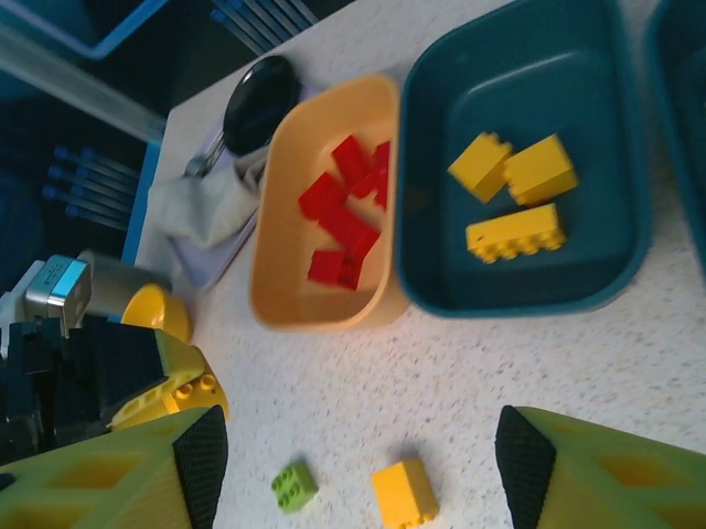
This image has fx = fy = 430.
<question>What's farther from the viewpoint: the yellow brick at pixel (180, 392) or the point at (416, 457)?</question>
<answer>The point at (416, 457).</answer>
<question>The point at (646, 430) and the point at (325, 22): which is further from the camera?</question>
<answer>The point at (325, 22).</answer>
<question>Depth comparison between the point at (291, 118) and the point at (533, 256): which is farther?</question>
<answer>The point at (291, 118).</answer>
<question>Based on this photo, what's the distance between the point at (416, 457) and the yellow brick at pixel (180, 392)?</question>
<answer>0.190 m.</answer>
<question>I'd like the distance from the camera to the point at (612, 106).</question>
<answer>0.323 m.</answer>
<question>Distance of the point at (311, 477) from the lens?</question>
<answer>0.397 m.</answer>
